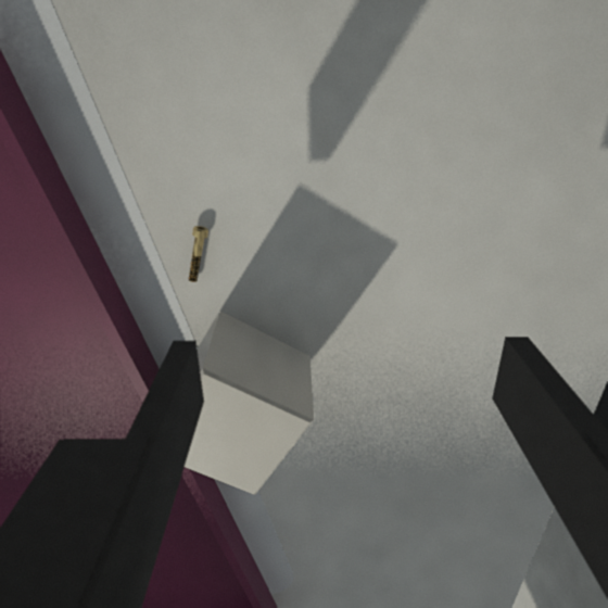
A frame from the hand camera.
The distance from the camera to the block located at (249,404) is 12.8 centimeters.
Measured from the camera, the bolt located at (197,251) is 14.0 centimeters away.
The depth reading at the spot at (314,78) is 12.3 centimeters.
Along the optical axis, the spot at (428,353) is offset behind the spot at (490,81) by 3.9 centimeters.
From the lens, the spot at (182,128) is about 12.8 centimeters away.
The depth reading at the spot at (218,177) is 13.4 centimeters.
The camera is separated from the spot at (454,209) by 14.0 centimeters.
